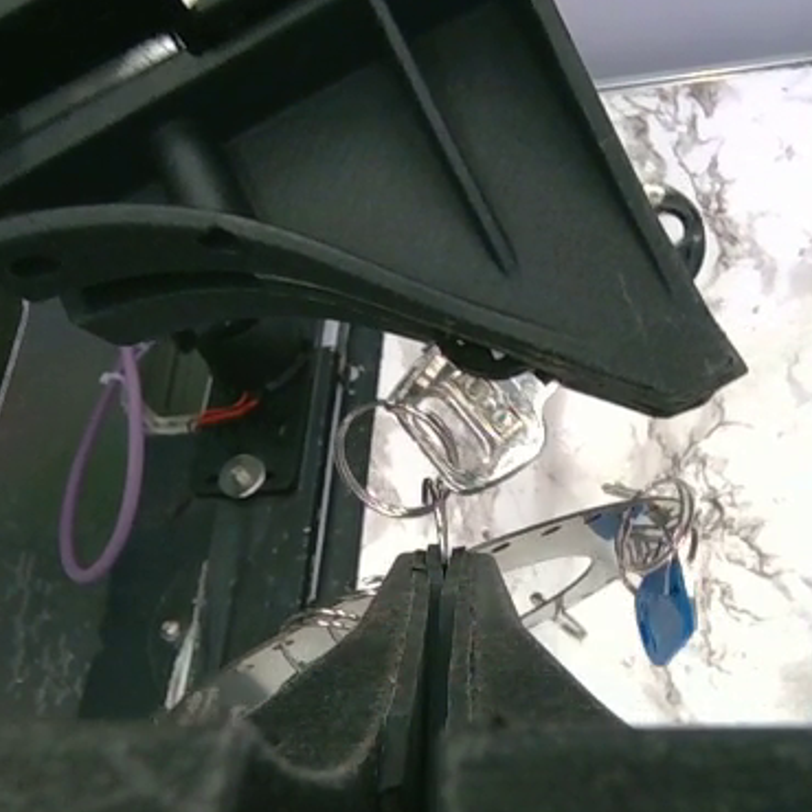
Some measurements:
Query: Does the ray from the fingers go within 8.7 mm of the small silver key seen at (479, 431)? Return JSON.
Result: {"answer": false}
